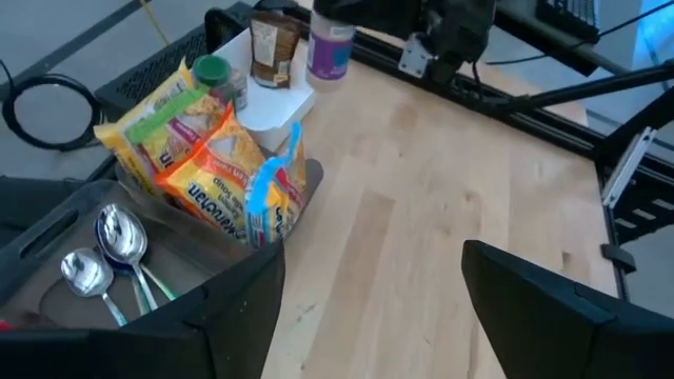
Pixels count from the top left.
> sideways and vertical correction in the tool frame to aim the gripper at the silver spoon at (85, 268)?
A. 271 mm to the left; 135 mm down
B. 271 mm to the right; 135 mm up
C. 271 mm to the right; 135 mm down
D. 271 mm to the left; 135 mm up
A
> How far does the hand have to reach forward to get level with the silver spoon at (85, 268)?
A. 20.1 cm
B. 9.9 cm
A
